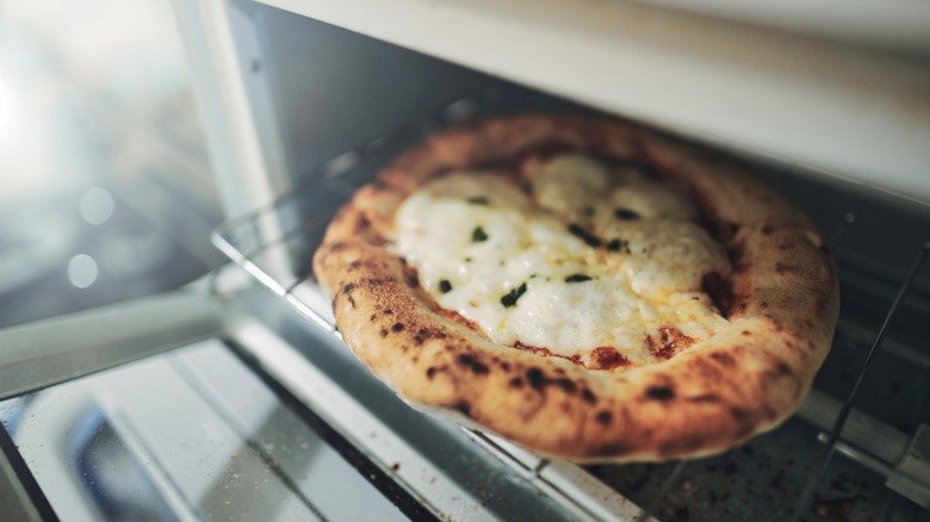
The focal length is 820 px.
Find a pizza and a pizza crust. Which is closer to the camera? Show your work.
Pizza: at (582, 290), depth ≈ 36.7 cm
Pizza crust: at (560, 387), depth ≈ 31.1 cm
Compare the depths: 31.1 < 36.7
Answer: pizza crust
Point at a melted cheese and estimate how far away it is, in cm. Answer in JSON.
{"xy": [563, 258], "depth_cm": 38.8}
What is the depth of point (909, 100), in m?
0.226
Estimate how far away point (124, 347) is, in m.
0.415
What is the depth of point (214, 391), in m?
0.403
